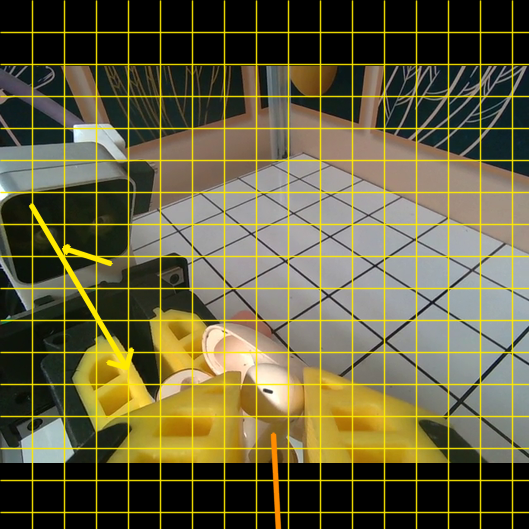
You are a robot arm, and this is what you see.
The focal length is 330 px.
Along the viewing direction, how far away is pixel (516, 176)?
475 mm, roughly.
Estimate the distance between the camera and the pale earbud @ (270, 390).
Roughly 86 mm.
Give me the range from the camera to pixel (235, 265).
Approximately 534 mm.
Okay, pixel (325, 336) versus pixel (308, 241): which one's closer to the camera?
Pixel (325, 336) is nearer.
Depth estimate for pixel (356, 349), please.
It's about 401 mm away.
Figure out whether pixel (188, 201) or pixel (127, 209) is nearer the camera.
Pixel (127, 209).
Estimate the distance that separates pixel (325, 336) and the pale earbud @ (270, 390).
~346 mm
